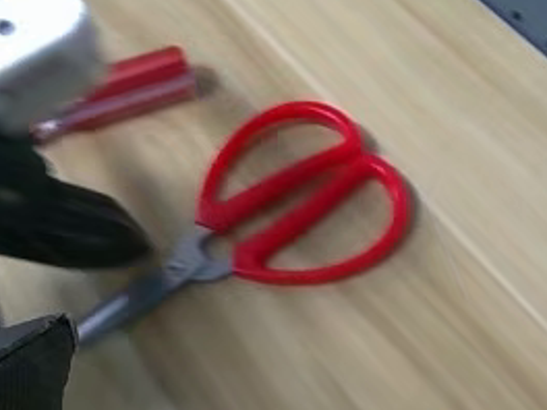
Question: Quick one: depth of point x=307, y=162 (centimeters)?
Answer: 35.9 centimeters

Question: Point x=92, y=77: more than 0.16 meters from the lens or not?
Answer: Yes

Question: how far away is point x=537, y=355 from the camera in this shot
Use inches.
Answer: 12.2 inches

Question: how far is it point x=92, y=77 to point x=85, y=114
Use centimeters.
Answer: 13.4 centimeters

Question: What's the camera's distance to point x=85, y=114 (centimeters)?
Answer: 38.2 centimeters

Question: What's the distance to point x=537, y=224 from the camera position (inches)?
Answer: 13.5 inches

